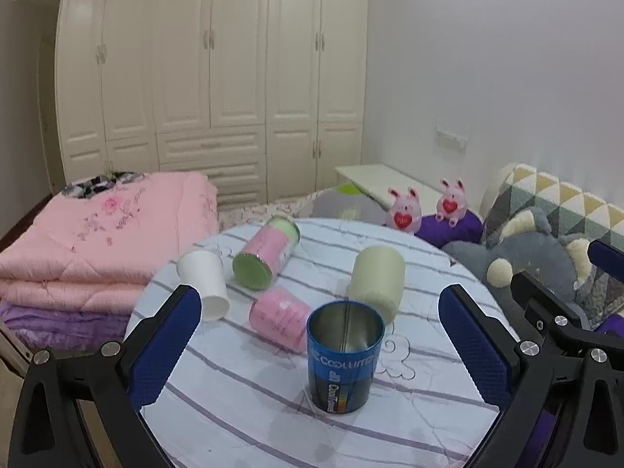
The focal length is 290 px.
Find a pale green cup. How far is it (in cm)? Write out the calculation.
Location: (377, 281)
Endpoints: (351, 276), (403, 289)
Apparent size = √((403 - 351)² + (289 - 276)²) = 54 px
Physical size ≈ 7.1 cm
Depth = focal length × physical size / apparent size = 290 × 7.1 / 54 = 38.1 cm
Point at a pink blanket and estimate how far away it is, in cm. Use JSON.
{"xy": [91, 254], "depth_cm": 68.4}
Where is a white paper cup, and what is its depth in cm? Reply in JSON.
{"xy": [200, 268], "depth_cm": 36.0}
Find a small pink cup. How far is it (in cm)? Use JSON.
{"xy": [278, 315], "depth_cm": 30.6}
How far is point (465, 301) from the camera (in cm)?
9.0
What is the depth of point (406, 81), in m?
1.653
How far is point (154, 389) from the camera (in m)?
0.063
